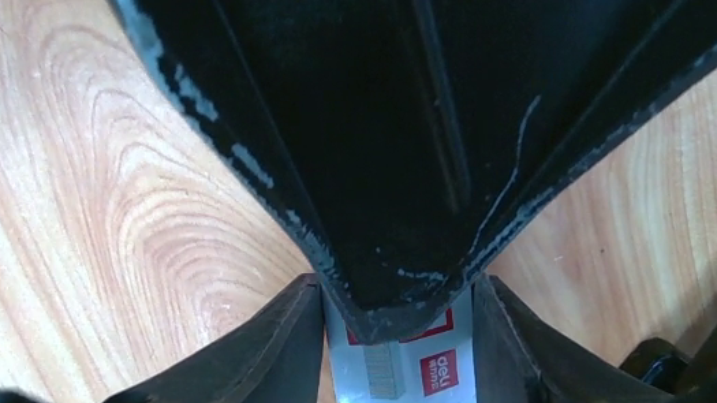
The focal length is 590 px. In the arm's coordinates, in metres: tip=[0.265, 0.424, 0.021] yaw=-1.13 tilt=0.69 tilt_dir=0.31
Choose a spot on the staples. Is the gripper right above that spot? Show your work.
Staples: at (409, 387)
Spot straight below the gripper: (370, 283)
Gap right in the picture ~ 0.009 m
Gap up in the picture ~ -0.023 m
Picture right, in the arm's axes = (cos(yaw), sin(yaw)) = (cos(-1.13), sin(-1.13)) = (0.427, -0.904)
Picture up, in the arm's axes = (-sin(yaw), cos(yaw)) = (0.904, 0.427)
Move = gap right * picture right + gap up * picture up = 0.009 * (0.427, -0.904) + (-0.023) * (0.904, 0.427) = (-0.017, -0.018) m
Target = tip + move = (0.265, 0.424) + (-0.017, -0.018) = (0.248, 0.406) m
Distance to move = sqrt((-0.017)**2 + (-0.018)**2) = 0.025 m
Lined up (within 0.02 m)? 0.025 >= 0.02, so no
